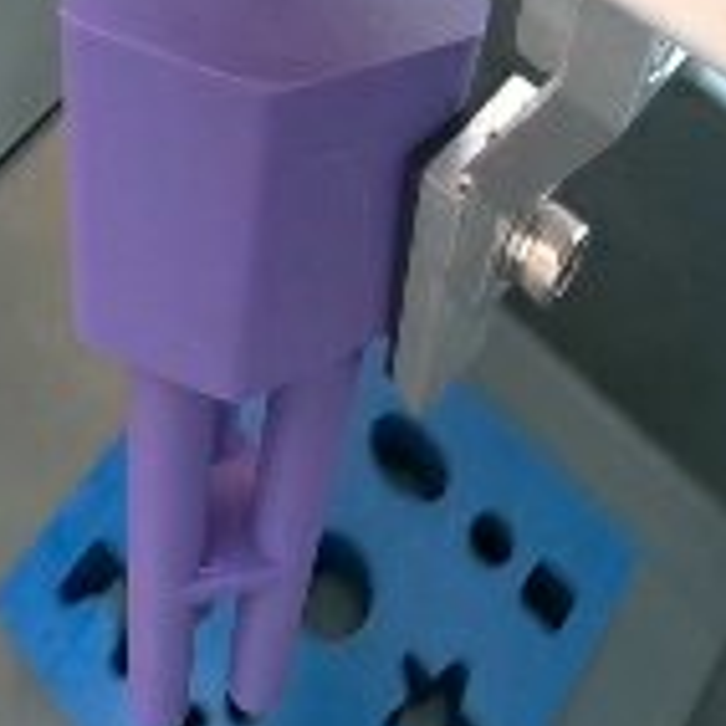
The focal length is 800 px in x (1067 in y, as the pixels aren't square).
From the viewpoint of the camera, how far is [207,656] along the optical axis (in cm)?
37.2

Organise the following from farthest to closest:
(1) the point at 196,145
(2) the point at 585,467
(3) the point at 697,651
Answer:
(2) the point at 585,467 → (3) the point at 697,651 → (1) the point at 196,145

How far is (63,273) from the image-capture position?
1.649 ft

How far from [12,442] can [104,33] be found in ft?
1.335

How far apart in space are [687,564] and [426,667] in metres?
0.170

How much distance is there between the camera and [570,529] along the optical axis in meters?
0.409

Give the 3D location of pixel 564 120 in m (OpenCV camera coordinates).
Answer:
(0.025, -0.023, 0.105)

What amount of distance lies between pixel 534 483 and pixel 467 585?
5.5cm

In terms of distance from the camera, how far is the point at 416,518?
0.405 metres

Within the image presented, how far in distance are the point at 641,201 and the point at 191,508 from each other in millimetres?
340

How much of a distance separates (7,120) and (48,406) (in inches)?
6.61

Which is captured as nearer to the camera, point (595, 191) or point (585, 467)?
point (595, 191)

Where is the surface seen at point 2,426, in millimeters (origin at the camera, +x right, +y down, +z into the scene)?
(-218, 29, 460)

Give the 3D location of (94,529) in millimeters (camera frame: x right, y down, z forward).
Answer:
(-136, 63, 390)

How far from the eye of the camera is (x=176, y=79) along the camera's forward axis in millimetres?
99

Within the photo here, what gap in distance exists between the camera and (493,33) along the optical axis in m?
0.435

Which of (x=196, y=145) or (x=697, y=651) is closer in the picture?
(x=196, y=145)

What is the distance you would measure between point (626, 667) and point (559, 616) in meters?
0.054

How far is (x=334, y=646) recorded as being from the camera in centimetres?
37.8

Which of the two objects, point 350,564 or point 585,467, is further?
point 585,467

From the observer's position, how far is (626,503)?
1.544 feet

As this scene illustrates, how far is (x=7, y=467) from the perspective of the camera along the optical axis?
0.450 metres

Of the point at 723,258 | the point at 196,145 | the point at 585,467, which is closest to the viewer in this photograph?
the point at 196,145
